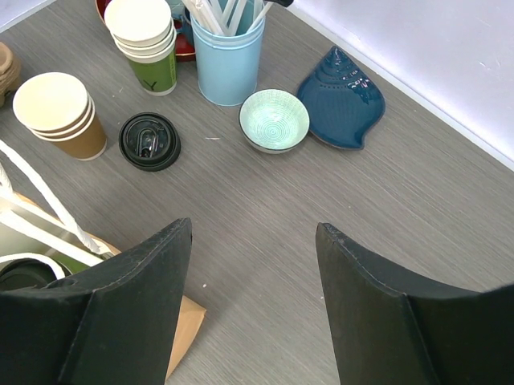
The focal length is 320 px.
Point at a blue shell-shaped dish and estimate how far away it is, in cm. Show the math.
Location: (343, 102)
Endpoints: (309, 76), (369, 129)
Size in the image = √((369 - 309)² + (129 - 76)²) = 80 px
Physical size ≈ 14.3 cm
Distance = focal length · physical size / size in the image = 320 · 14.3 / 80 = 57.2 cm
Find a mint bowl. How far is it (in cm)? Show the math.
Location: (274, 118)
Endpoints: (255, 93), (292, 148)
Size in the image = √((292 - 255)² + (148 - 93)²) = 66 px
Physical size ≈ 10.7 cm
Distance = focal length · physical size / size in the image = 320 · 10.7 / 66 = 51.9 cm
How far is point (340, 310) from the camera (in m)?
0.107
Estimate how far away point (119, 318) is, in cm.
7.3
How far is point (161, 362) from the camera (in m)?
0.105
